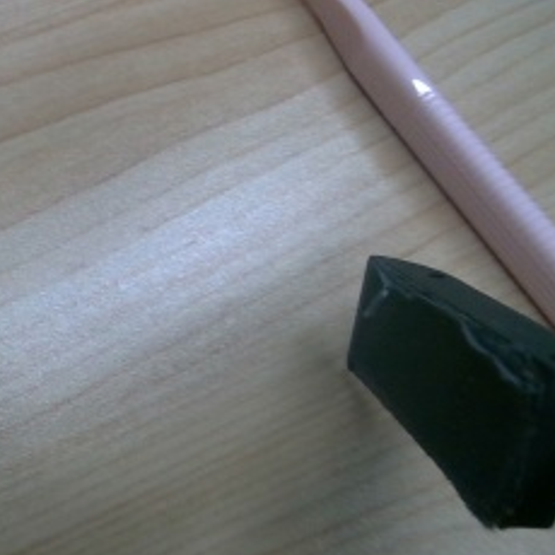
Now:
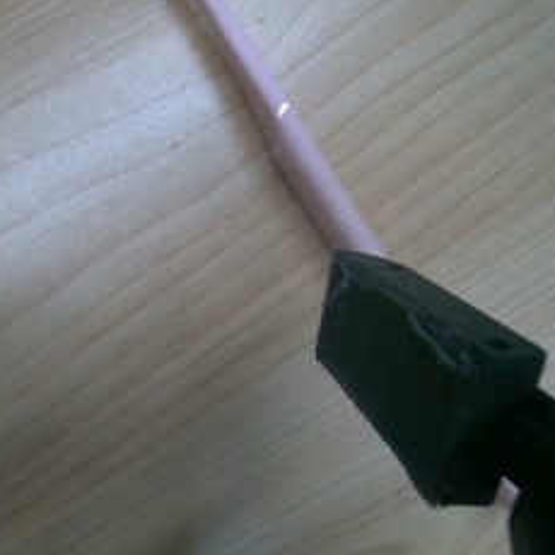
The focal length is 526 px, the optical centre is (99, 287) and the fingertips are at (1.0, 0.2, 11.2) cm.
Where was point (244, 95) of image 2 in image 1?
[320, 22]
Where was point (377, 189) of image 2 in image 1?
[484, 103]
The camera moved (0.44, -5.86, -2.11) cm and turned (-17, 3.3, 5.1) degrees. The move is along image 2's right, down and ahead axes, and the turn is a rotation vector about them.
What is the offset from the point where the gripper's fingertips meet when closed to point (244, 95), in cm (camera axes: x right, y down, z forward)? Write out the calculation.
Same point in image 1: (320, 22)
Lens distortion: small
With the camera's turn undone = (320, 22) rotated by (17, -3.3, -5.1) degrees = (296, -229)
Disparity in y = -229 − 95 = -324 px
Pixels from centre = -229 − 287 = -516 px
Depth = (focal length × move down − pixels from centre × move ahead) ÷ disparity = (526 × (-5.86) − (-516) × (-2.11)) ÷ (-324) = (-3082.36 − 1088.76) ÷ (-324) = -4171.12 ÷ (-324) = 12.9 cm
Right of the camera = (x − centre x) × depth ÷ focal length = (244 − 99) × 12.9 ÷ 526 = 3.6 cm
Down from the camera = (y − centre y) × depth ÷ focal length = (95 − 287) × 12.9 ÷ 526 = -4.7 cm
Offset = (right, down, depth) − fingertips = (3.6, -4.7, 12.9) − (1.0, 0.2, 11.2) = (2.6, -4.9, 1.7) cm
Between the fingers? no
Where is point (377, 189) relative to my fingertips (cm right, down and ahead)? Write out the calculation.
Same point in image 1: (484, 103)
Lens distortion: small
With the camera's turn undone = (484, 103) rotated by (17, -3.3, -5.1) degrees = (474, -125)
Disparity in y = -125 − 189 = -314 px
Pixels from centre = -125 − 287 = -412 px
Depth = (focal length × move down − pixels from centre × move ahead) ÷ disparity = (526 × (-5.86) − (-412) × (-2.11)) ÷ (-314) = (-3082.36 − 869.32) ÷ (-314) = -3951.68 ÷ (-314) = 12.6 cm
Right of the camera = (x − centre x) × depth ÷ focal length = (377 − 99) × 12.6 ÷ 526 = 6.7 cm
Down from the camera = (y − centre y) × depth ÷ focal length = (189 − 287) × 12.6 ÷ 526 = -2.3 cm
Offset = (right, down, depth) − fingertips = (6.7, -2.3, 12.6) − (1.0, 0.2, 11.2) = (5.7, -2.5, 1.4) cm
Between the fingers? no
